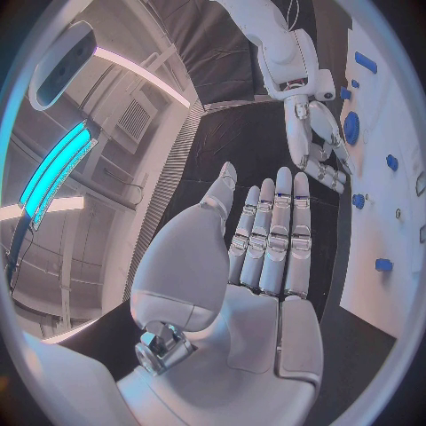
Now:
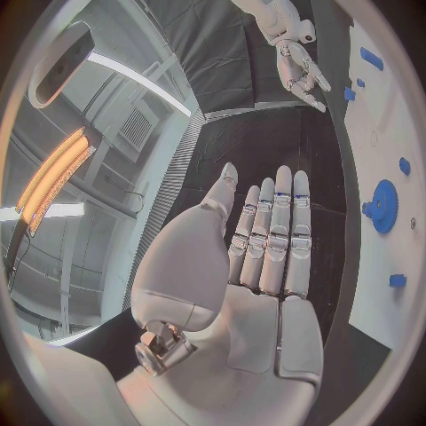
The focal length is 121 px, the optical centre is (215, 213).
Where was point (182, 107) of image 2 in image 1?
[181, 98]
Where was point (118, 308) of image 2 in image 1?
[118, 299]
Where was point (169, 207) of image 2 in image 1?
[169, 198]
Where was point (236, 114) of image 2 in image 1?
[235, 105]
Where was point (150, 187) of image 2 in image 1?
[149, 179]
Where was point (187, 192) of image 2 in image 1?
[186, 183]
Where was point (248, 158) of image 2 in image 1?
[247, 150]
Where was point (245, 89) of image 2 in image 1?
[245, 81]
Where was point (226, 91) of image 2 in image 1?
[226, 83]
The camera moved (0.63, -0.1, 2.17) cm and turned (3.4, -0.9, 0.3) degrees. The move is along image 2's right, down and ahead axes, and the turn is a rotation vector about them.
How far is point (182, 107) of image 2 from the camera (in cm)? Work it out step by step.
In image 1: (181, 98)
Lens distortion: too large to triangulate
Depth ~ 154.9 cm
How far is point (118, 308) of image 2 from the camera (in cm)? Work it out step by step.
In image 1: (118, 299)
Lens distortion: too large to triangulate
Depth ~ 121.8 cm
